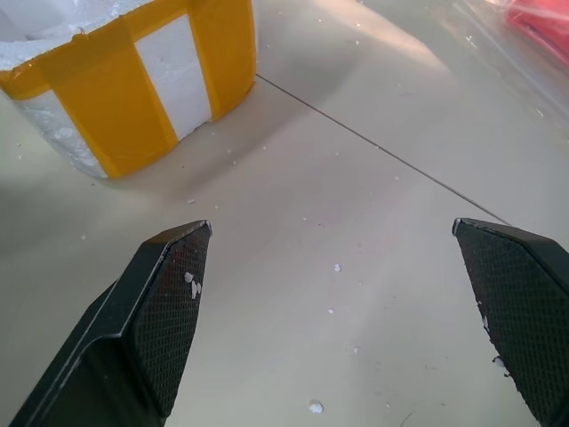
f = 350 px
Estimate depth: the point at (226, 90).
The estimated depth of the point at (226, 90) from the camera is 0.259 m.
Let me know the depth of the point at (197, 149).
The point at (197, 149) sits 0.254 m from the camera.
What distance separates the point at (187, 171) from the point at (545, 70)?
Taking depth into account, the point at (187, 171) and the point at (545, 70) are 0.291 m apart.
Is distance camera to the point at (89, 105) smaller than 0.1 m? Reply YES or NO.
NO
Farther one, the point at (545, 70) or the point at (187, 171)?
When the point at (545, 70) and the point at (187, 171) are compared by camera distance, the farther is the point at (545, 70).
Estimate depth: the point at (347, 245).
The distance between the lens and the point at (347, 245) is 0.201 m.
What's the depth of the point at (129, 132) in this frame?
The picture puts the point at (129, 132) at a depth of 0.219 m.
